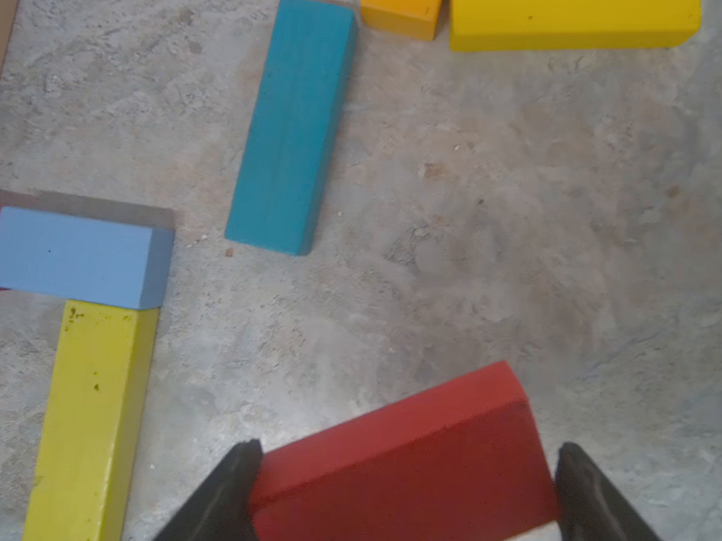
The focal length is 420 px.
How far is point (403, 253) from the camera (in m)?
0.168
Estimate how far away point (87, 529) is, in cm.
15.2
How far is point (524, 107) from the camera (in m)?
0.170
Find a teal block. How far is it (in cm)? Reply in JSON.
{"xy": [291, 124], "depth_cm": 15.8}
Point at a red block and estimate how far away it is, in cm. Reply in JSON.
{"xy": [393, 427], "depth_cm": 8.8}
